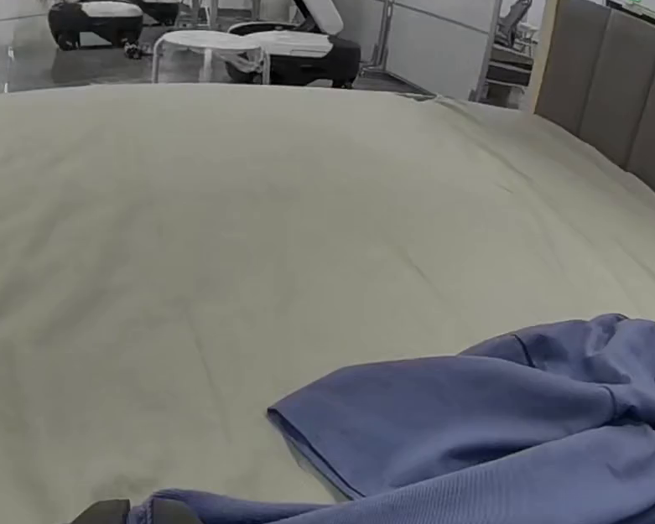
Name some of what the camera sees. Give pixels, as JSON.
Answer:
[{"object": "shirt", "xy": [466, 506]}]

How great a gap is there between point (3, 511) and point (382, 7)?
3835 mm

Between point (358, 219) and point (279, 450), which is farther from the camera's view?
point (358, 219)

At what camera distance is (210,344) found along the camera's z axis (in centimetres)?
29.1

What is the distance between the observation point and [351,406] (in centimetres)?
26.7

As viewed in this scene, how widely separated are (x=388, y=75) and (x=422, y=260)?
133.40 inches

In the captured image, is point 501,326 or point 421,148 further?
point 421,148

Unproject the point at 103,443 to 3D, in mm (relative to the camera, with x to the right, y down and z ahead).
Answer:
(-110, 94, 212)

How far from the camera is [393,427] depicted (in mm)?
261

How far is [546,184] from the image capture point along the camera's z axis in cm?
75.0

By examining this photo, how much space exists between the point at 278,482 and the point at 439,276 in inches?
10.13

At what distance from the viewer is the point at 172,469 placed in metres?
0.213

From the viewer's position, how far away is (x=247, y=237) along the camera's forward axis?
16.00 inches

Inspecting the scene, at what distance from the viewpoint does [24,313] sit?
265mm

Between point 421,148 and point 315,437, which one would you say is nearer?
point 315,437

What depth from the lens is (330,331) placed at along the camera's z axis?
1.090 feet

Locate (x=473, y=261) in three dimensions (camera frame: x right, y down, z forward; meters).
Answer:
(0.146, -0.003, 0.470)

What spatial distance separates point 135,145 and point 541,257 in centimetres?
48.9
